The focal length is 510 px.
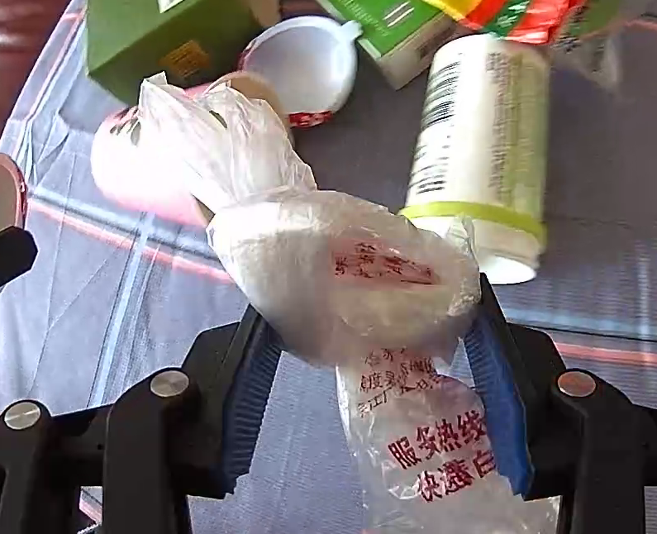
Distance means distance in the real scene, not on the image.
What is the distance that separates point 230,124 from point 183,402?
7.0cm

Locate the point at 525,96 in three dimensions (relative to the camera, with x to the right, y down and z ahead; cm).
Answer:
(7.2, -6.1, 16.9)

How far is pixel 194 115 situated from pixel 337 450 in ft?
0.50

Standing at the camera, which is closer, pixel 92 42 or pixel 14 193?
pixel 14 193

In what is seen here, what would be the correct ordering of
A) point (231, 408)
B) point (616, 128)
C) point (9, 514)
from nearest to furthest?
point (9, 514) → point (231, 408) → point (616, 128)

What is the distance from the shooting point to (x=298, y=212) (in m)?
0.10

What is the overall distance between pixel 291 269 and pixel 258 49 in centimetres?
19.3

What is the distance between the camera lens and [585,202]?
0.638 feet

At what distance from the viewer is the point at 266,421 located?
0.23 meters

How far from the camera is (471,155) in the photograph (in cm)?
16.5

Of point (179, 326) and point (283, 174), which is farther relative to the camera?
point (179, 326)

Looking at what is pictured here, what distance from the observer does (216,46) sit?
25.2 cm

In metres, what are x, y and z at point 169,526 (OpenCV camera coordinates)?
(-0.020, 0.034, 0.057)

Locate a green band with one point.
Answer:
(475,212)

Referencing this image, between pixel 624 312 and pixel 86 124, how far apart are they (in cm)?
33.9

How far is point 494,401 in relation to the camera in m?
0.09

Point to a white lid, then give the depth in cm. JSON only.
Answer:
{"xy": [299, 73], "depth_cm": 24.3}

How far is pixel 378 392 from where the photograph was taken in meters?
0.10

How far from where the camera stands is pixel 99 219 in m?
0.29
